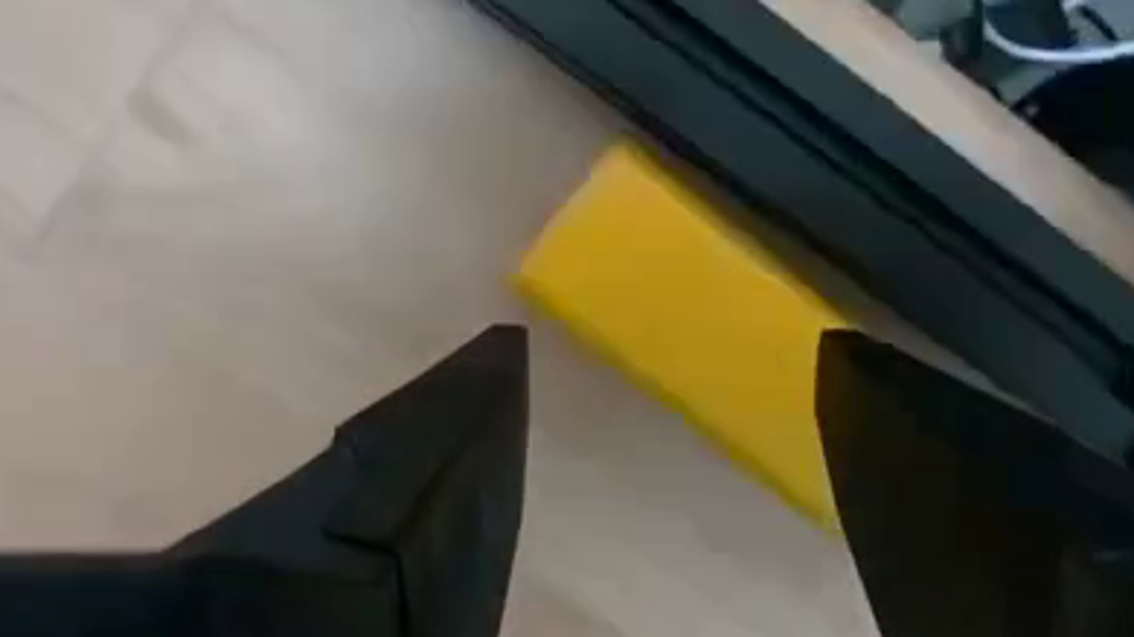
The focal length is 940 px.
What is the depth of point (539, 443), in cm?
13.8
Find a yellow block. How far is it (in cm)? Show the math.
Position in the image: (658, 280)
Edges: (669, 403), (777, 269)
Size in the image = sqrt((777 - 669)**2 + (403 - 269)**2) = 172 px
Actual size ~ 2.2 cm
Depth = focal length * actual size / size in the image = 940 * 2.2 / 172 = 12.0 cm
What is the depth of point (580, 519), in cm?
13.9
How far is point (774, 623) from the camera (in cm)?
14.2
